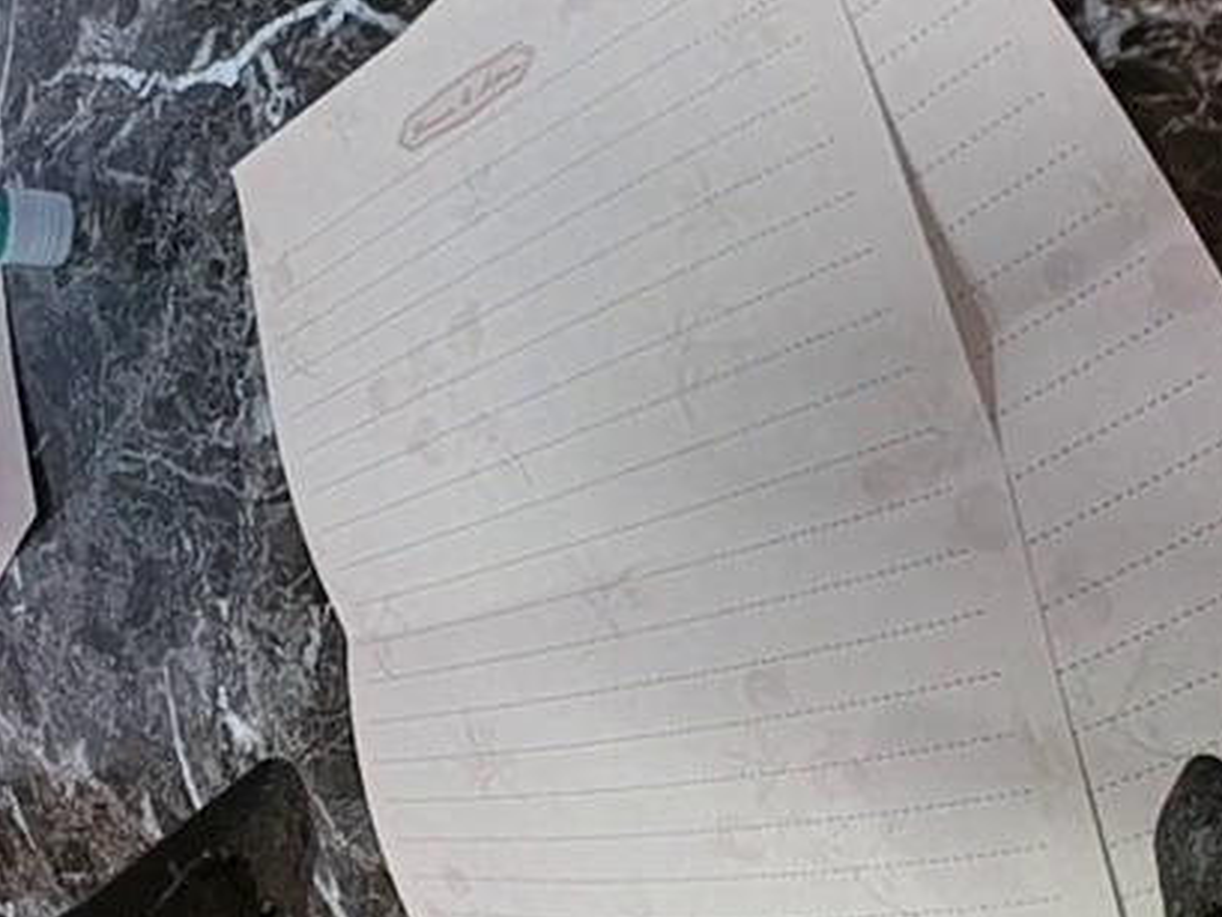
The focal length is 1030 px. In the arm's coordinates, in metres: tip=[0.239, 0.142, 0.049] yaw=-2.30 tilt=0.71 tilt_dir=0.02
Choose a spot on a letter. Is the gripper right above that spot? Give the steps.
Letter: at (673, 488)
Where the gripper would land: (894, 712)
Error right in the image ≈ -0.035 m
Error up in the image ≈ 0.029 m
Image right, in the arm's axes = (cos(yaw), sin(yaw)) = (cos(-2.30), sin(-2.30)) = (-0.666, -0.746)
Image up, in the arm's axes = (-sin(yaw), cos(yaw)) = (0.746, -0.666)
Move = error right * image right + error up * image up = -0.035 * (-0.666, -0.746) + 0.029 * (0.746, -0.666) = (0.045, 0.007) m
Goal = tip + move = (0.239, 0.142) + (0.045, 0.007) = (0.284, 0.149) m
Distance to move = sqrt(0.045^2 + 0.007^2) = 0.046 m
Lined up (within 0.02 m)? 0.046 >= 0.02, so no
